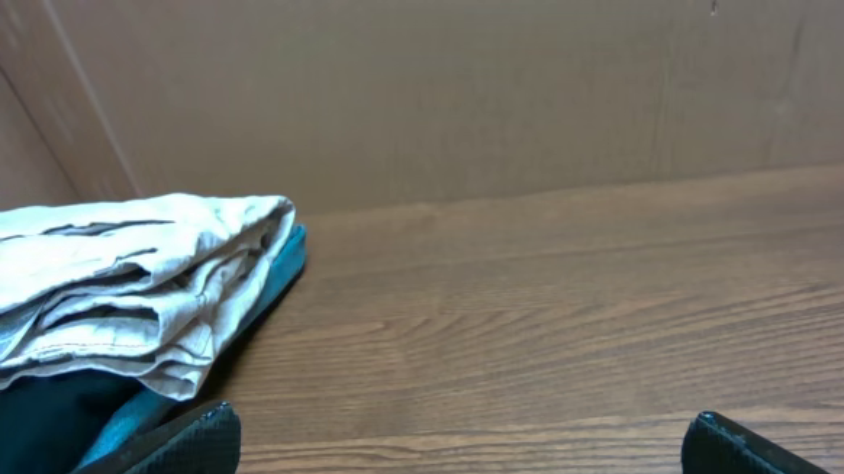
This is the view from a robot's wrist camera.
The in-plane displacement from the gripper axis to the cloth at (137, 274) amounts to 199 mm to the left and 59 mm down.
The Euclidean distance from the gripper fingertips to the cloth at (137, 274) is 274 mm.
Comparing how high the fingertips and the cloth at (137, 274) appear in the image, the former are lower.
